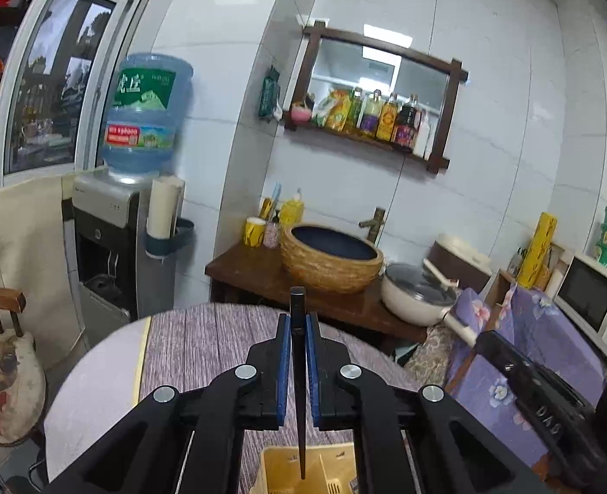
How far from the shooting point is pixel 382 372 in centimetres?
57.9

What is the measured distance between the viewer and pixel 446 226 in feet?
3.681

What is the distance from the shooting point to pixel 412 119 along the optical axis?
3.038 feet

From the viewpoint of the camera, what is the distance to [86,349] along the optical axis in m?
0.822

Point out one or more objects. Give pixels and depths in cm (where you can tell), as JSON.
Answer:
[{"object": "white pot", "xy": [421, 296], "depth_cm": 75.9}, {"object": "microwave", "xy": [592, 305]}, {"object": "water dispenser", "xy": [125, 231]}, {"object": "round table", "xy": [194, 344], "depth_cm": 51.3}, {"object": "black chopstick", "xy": [299, 378]}, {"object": "cat cushion", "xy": [0, 378]}]

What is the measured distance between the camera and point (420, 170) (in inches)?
42.40

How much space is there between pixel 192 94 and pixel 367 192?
0.830 meters

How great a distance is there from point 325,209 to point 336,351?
1.135m

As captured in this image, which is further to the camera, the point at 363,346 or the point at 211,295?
the point at 211,295

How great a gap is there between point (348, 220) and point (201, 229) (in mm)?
647

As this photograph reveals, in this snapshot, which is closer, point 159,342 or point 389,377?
point 159,342

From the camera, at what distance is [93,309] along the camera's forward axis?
75.7 centimetres

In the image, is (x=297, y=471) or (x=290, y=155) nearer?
(x=297, y=471)

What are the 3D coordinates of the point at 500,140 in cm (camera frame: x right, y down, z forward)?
(95.3, -51.8, 94.3)

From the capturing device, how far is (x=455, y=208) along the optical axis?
1.090 meters

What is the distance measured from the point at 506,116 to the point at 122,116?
1577 mm

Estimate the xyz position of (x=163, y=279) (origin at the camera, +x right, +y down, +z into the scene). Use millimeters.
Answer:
(-524, 120, 890)

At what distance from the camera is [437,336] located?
0.798 metres
